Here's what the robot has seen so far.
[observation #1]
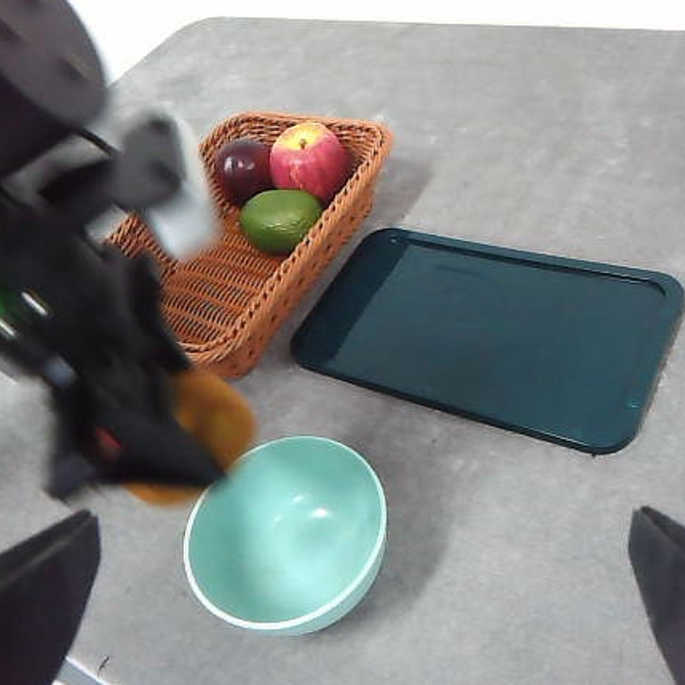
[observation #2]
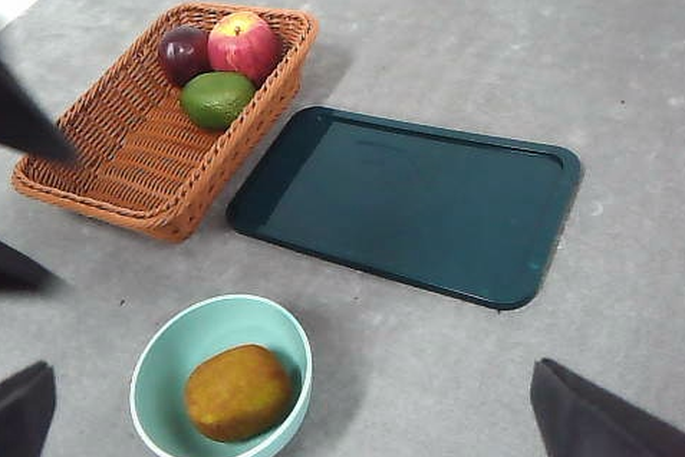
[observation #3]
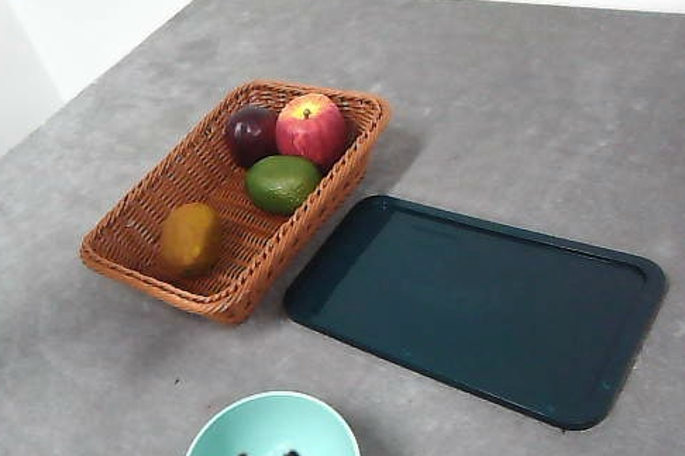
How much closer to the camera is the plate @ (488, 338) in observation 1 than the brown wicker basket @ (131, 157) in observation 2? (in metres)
0.111 m

